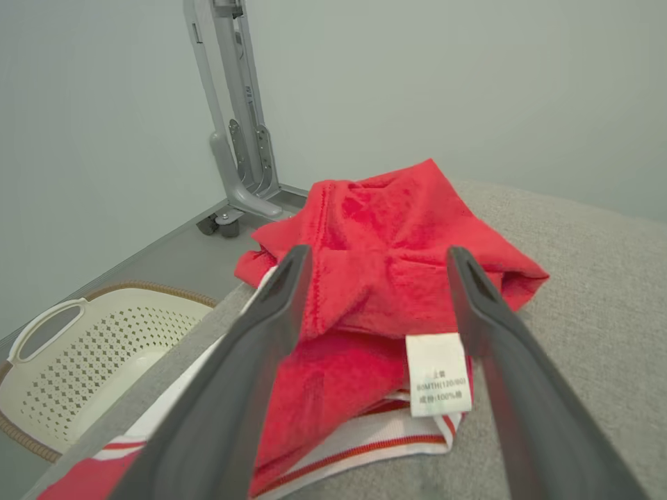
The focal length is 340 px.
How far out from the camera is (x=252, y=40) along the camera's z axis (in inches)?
30.24

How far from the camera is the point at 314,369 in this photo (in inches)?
5.66

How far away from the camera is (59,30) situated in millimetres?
515

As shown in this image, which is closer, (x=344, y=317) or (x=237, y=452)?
(x=237, y=452)

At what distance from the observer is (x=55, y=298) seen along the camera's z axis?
656mm

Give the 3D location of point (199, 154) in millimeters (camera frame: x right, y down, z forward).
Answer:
(-297, -215, 785)

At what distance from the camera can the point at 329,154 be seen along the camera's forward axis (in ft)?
2.73

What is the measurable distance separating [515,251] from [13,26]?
2.256 feet

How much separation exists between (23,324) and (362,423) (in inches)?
28.12

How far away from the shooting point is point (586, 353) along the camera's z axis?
183 mm

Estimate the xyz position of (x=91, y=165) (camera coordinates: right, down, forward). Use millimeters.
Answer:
(-420, -148, 622)

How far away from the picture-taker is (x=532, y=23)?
0.47 meters

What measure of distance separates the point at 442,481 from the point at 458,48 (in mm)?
622

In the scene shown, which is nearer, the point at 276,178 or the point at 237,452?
the point at 237,452

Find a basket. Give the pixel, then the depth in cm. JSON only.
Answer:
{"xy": [99, 347], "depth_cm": 58.1}

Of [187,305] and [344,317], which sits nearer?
[344,317]

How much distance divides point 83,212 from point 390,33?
641 millimetres

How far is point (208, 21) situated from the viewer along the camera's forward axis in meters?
0.69
